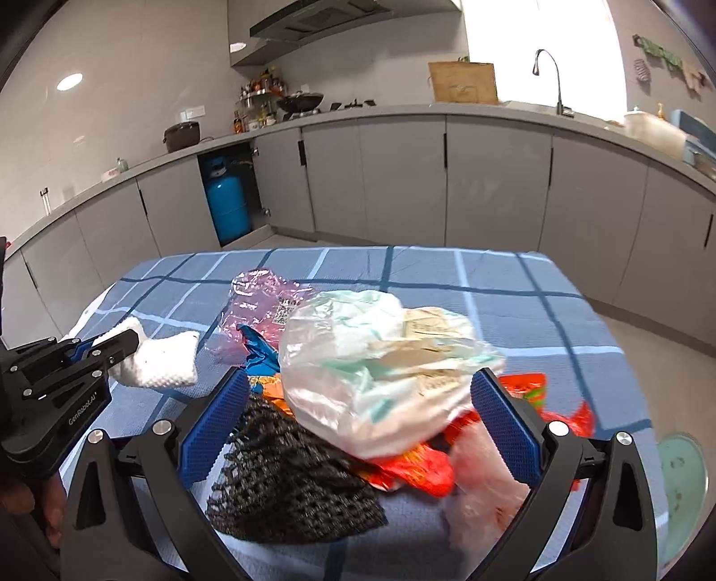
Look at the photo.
Prompt: How far do you reckon pixel (x=373, y=130) is from pixel (x=377, y=352)?
[A] 66.8 cm
[B] 124.7 cm
Response: B

Prompt: Is pixel (x=377, y=352) nearer the camera than pixel (x=131, y=267), or is it the reverse?
[A] pixel (x=131, y=267)
[B] pixel (x=377, y=352)
Response: B

Prompt: Depth check: which is nearer the camera, pixel (x=373, y=130) or pixel (x=367, y=78)?
[A] pixel (x=373, y=130)
[B] pixel (x=367, y=78)
Response: A

Prompt: Pixel (x=332, y=235) — depth?
[A] 431.9 cm
[B] 263.9 cm
[C] 161.3 cm
[D] 706.7 cm
Response: C

Prompt: Along the viewing direction, how far away is pixel (x=375, y=486)?
[A] 11.8 cm
[B] 23.1 cm
[C] 6.1 cm
Response: A

Prompt: So how far is pixel (x=410, y=115) from pixel (x=367, y=78)?
[A] 54.2 cm
[B] 34.4 cm
[C] 85.6 cm
Response: C

Prompt: Measure pixel (x=131, y=267) to pixel (x=375, y=486), straight line.
[A] 162.6 cm
[B] 78.4 cm
Response: A

